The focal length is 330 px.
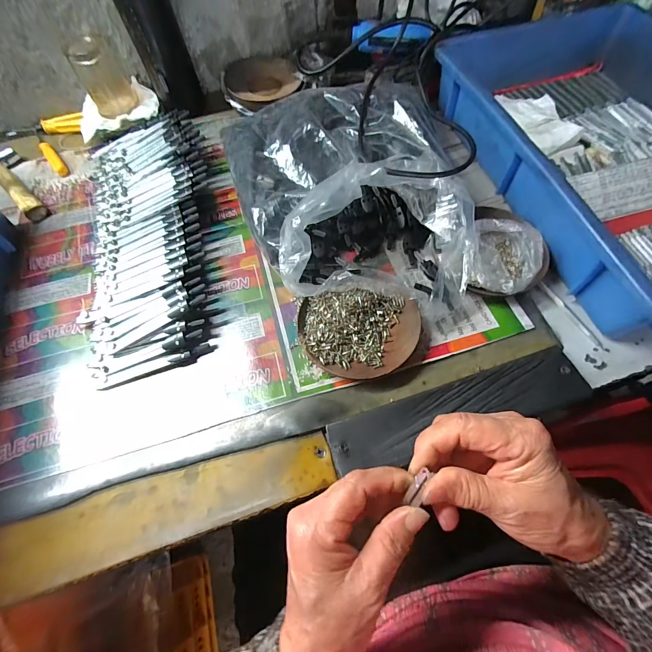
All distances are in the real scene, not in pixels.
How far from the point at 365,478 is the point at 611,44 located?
0.693 m

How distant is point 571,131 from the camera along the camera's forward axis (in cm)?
42.1

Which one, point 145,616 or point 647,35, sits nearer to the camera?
point 647,35

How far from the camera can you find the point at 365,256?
377 millimetres

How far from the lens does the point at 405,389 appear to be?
12.04 inches

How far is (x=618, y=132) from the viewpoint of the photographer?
438mm

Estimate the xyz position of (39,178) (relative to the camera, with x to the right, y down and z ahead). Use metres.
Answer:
(-0.403, -0.207, 0.470)

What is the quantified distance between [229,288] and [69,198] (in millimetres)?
278

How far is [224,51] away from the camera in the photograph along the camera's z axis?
20.10 inches

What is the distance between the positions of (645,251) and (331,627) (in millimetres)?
426

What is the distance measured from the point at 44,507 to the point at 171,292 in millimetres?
208

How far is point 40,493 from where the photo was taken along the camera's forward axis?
27.7cm

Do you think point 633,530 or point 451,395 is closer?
point 633,530

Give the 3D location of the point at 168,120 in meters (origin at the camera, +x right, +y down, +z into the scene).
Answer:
(-0.210, -0.275, 0.447)

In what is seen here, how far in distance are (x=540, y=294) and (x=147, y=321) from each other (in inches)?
15.69

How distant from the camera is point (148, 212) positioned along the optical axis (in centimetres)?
39.0

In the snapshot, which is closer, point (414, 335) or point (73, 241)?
point (414, 335)

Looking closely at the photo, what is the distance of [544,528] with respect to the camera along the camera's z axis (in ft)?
0.625

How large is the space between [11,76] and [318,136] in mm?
453

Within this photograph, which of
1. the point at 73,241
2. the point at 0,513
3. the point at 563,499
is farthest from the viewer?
the point at 73,241

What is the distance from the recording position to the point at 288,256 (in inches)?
12.54

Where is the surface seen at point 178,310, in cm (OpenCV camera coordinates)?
(-14.4, -1.5, 32.6)

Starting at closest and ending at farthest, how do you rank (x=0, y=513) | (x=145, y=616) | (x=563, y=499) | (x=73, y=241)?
(x=563, y=499) → (x=0, y=513) → (x=73, y=241) → (x=145, y=616)
